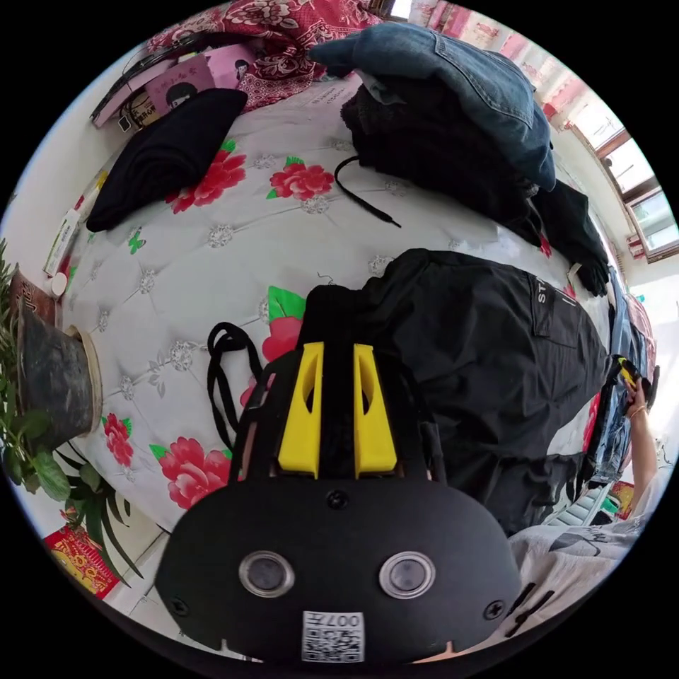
viewer distance to point (235, 205) ... 0.18m.
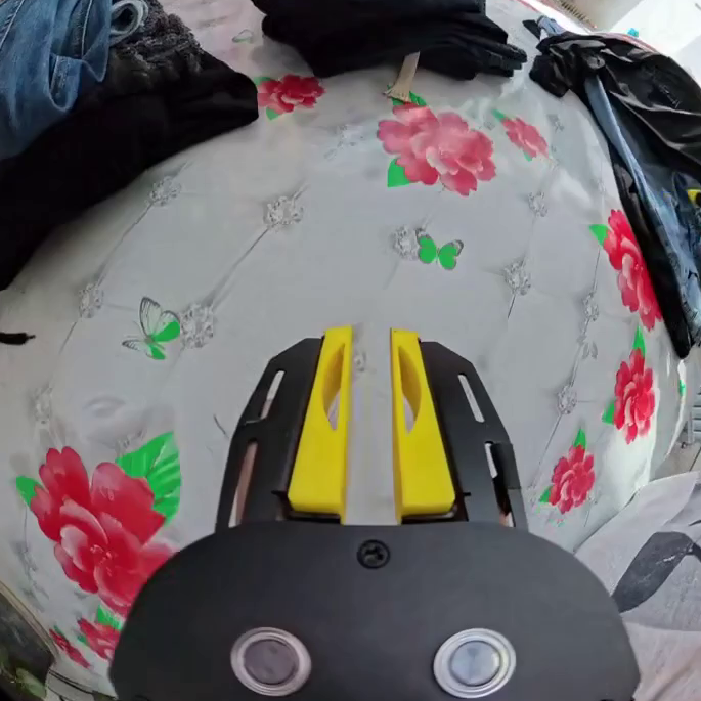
viewer distance to point (162, 427) ... 0.18m.
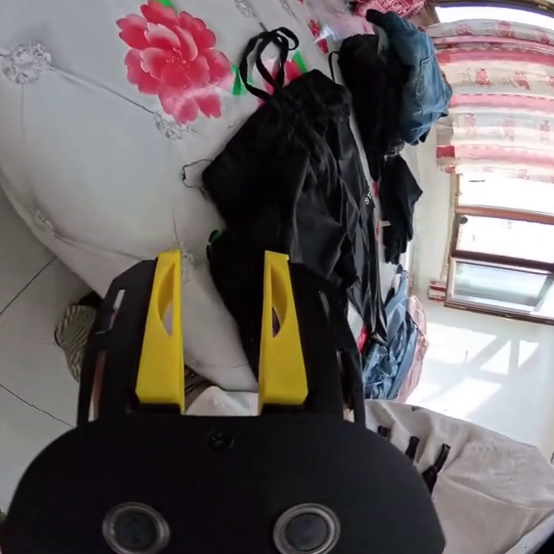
viewer distance to point (265, 115) ... 0.22m.
